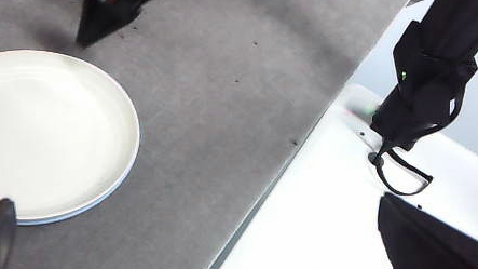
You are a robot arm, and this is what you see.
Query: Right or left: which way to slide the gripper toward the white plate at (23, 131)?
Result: left
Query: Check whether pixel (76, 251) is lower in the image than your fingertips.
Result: yes
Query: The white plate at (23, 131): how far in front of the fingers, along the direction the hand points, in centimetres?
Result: 34.7 cm
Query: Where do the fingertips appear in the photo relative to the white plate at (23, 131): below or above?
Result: below
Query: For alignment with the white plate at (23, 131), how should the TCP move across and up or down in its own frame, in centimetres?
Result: left 17.9 cm, down 14.1 cm
